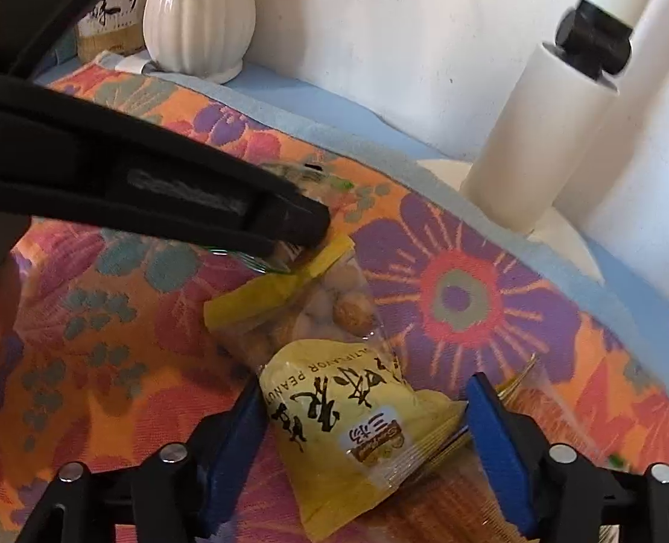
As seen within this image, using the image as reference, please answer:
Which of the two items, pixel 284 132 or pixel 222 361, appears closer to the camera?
pixel 222 361

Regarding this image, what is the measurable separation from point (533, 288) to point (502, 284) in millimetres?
16

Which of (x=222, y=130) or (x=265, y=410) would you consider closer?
(x=265, y=410)

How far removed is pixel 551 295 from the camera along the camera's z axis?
0.15 metres

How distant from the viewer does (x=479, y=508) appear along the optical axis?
85mm

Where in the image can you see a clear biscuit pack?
(459, 529)

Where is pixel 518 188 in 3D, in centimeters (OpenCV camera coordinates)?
(9.0, -4.2, 16.5)

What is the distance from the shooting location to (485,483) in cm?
8.9

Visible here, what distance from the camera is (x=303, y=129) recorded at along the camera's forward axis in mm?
206

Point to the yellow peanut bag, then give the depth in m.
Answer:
(356, 420), 0.091 m

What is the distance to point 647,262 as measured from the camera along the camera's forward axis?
20.5 cm

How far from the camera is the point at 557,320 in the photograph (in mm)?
140

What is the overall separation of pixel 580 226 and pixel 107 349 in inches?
11.70

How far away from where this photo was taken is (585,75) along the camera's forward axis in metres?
0.11

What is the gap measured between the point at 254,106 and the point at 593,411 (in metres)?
0.25

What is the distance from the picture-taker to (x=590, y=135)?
13.1 cm

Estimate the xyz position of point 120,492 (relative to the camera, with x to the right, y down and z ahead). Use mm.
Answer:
(-50, 48, 63)

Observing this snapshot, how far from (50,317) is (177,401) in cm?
7.5

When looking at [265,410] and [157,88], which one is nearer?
[265,410]
